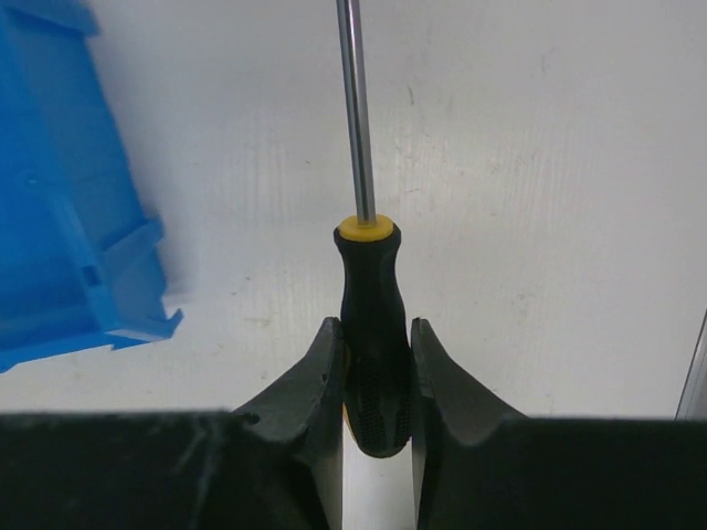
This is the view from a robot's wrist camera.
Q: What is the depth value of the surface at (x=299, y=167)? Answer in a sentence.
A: The surface at (x=299, y=167) sits 35.4 cm from the camera.
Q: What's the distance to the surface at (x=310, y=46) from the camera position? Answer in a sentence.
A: Relative to the camera, the surface at (x=310, y=46) sits at a depth of 33.0 cm.
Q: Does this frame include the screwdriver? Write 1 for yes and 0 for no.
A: 1
